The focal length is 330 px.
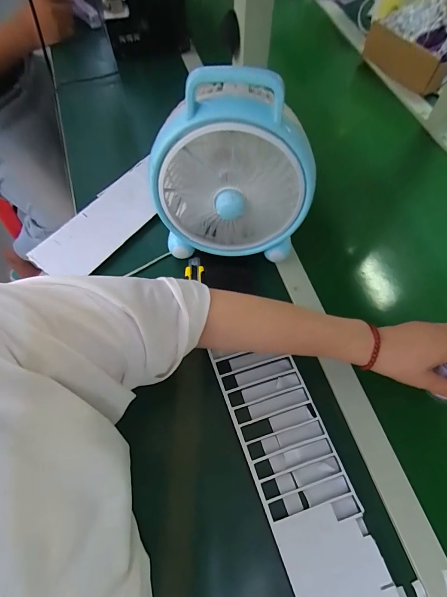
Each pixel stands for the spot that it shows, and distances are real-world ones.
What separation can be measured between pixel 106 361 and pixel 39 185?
90.6 centimetres

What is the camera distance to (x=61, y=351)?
260mm

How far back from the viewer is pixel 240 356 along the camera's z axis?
45.6cm

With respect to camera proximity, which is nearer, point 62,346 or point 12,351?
point 12,351

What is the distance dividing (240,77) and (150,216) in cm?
27.8

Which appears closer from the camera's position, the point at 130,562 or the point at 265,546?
the point at 130,562

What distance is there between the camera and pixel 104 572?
246mm

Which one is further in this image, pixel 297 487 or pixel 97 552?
pixel 297 487

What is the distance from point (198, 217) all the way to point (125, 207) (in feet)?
0.558

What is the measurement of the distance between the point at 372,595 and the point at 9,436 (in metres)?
0.389

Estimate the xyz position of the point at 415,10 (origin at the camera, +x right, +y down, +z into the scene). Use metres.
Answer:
(0.443, -0.653, 0.815)

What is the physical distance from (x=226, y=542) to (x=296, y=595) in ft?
0.300

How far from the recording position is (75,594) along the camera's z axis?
0.718 feet

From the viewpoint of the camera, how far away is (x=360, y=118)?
43.59 inches

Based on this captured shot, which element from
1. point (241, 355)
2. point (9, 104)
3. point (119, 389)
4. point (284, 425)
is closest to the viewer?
point (119, 389)

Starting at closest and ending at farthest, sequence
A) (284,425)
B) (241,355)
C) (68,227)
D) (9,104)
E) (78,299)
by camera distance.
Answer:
(78,299) → (284,425) → (241,355) → (68,227) → (9,104)

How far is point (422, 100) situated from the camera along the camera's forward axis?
780 millimetres

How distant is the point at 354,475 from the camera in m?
0.377

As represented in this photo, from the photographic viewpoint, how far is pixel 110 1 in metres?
0.804

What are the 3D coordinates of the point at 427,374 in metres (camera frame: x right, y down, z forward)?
(0.234, 0.089, 0.362)

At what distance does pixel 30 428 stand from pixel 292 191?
377 millimetres

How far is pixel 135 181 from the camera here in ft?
2.002

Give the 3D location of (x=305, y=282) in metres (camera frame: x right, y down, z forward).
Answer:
(0.132, -0.023, 0.523)
